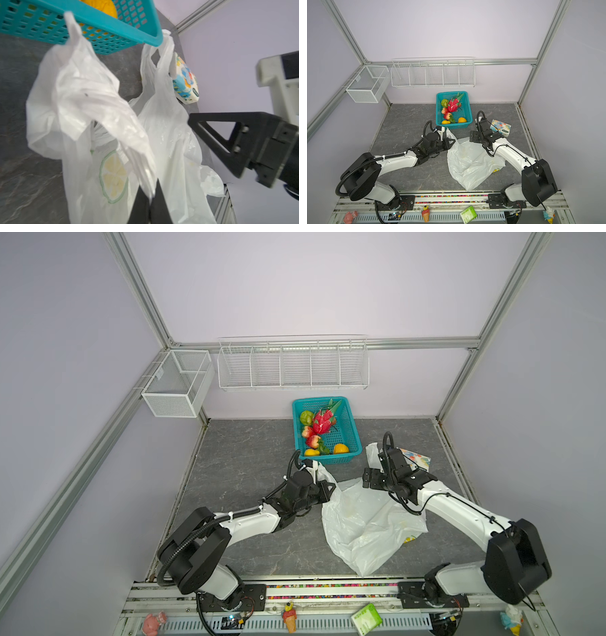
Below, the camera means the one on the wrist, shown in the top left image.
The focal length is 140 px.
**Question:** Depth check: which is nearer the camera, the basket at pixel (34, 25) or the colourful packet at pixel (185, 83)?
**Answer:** The basket

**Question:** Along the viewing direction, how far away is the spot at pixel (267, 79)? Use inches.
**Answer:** 6.8 in

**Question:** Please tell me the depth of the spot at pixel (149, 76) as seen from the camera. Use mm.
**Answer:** 320 mm

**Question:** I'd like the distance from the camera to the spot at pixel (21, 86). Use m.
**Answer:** 0.151 m

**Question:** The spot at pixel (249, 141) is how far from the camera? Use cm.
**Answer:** 15.3 cm

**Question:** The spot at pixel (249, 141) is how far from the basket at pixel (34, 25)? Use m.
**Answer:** 0.260 m

